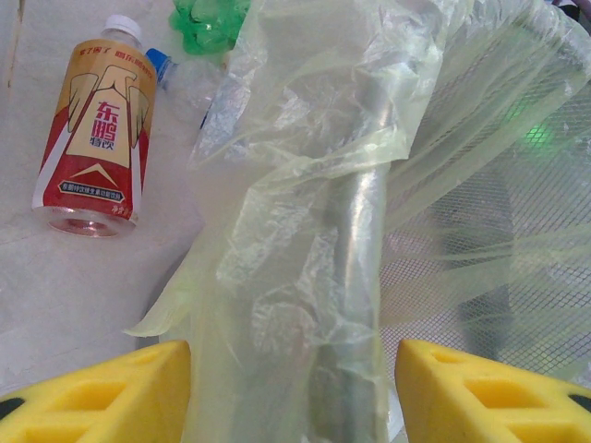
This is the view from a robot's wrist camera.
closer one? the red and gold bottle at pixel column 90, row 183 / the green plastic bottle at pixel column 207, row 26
That would be the red and gold bottle.
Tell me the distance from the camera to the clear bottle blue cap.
Looks like 32.6 centimeters.
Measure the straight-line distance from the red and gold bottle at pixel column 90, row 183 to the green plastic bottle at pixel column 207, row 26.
Estimated: 20.1 centimeters.
